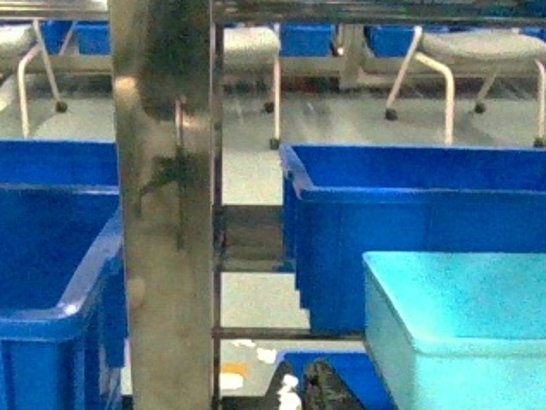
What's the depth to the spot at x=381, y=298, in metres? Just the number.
0.72
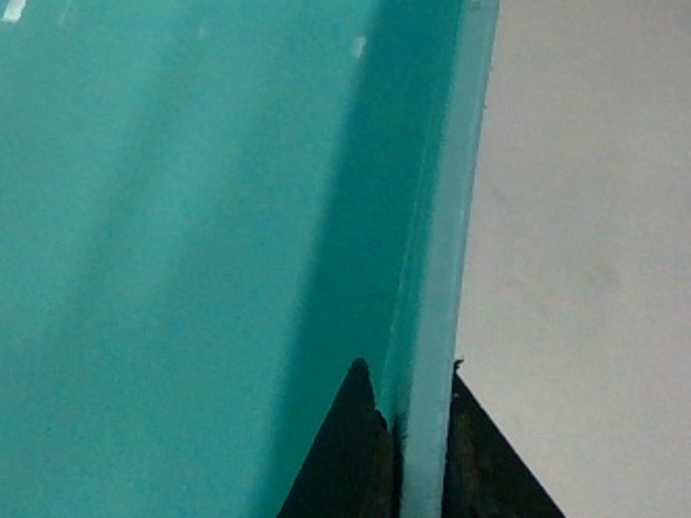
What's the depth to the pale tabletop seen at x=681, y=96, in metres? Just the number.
0.30
